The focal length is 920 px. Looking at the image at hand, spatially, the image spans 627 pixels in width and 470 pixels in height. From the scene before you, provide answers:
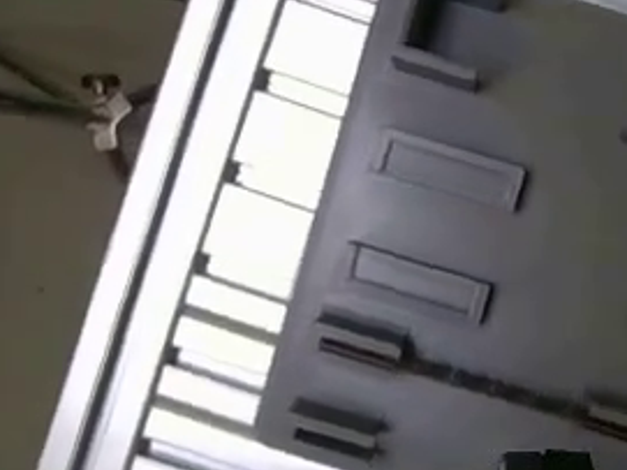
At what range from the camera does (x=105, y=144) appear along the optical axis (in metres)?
0.879

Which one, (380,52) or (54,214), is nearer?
(380,52)

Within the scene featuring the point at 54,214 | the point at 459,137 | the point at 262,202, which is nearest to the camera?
the point at 459,137

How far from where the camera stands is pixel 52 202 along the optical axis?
118.7 cm

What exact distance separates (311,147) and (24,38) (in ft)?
3.042

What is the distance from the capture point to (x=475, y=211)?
1.169ft

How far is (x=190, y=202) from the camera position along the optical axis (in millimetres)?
384

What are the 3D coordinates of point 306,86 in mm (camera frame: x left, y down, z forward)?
(2, -60, 378)

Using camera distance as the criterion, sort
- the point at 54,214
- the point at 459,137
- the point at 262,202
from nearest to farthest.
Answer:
the point at 459,137 < the point at 262,202 < the point at 54,214

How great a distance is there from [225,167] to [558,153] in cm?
13.5

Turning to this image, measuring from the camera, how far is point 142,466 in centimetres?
39.2

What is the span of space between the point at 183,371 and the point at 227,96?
0.113m

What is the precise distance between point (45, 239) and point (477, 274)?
3.018ft

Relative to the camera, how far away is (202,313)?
0.388m

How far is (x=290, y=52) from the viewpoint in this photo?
376mm

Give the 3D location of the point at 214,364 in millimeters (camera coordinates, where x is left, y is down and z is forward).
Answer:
(39, 53, 386)

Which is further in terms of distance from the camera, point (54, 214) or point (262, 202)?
point (54, 214)

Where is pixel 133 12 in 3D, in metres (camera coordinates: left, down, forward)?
(0.218, -0.274, 1.179)

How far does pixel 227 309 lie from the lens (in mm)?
384

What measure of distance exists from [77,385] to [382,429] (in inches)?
4.95

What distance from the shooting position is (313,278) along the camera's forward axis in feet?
1.204
